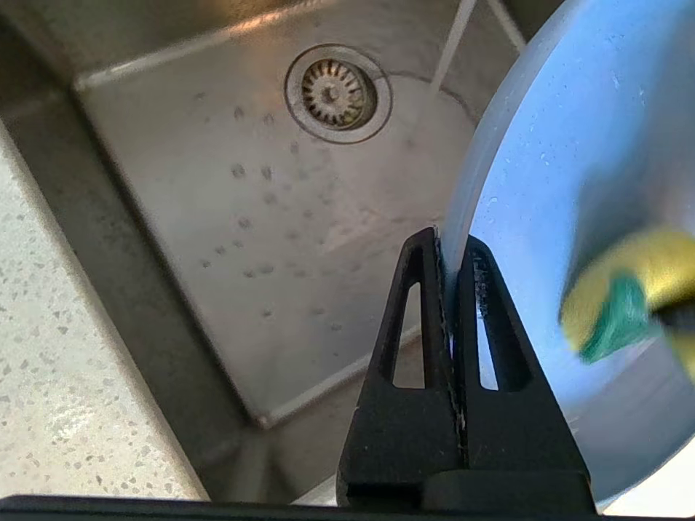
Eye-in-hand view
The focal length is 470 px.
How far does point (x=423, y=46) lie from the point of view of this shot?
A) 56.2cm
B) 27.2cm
A)
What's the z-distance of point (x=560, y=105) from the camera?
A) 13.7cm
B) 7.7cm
A)
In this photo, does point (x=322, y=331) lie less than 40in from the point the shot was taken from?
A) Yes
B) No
A)
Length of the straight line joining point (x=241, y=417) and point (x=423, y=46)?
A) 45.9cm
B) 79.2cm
A)
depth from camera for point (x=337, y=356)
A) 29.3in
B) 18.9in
B)
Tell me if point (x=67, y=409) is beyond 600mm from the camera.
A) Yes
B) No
B)
